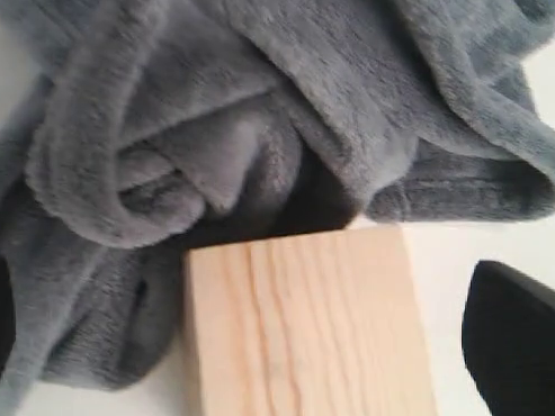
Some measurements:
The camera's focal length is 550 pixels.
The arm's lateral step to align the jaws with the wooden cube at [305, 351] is 0.9 inches right.
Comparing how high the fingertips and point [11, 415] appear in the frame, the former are higher.
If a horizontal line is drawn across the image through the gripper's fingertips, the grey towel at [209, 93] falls above it.
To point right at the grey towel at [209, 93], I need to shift 0.3 inches left and 1.3 inches up.
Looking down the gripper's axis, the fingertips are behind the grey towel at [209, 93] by 3.2 inches.
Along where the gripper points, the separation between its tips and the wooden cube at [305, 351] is 1.9 inches.
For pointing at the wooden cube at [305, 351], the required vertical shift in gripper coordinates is down.
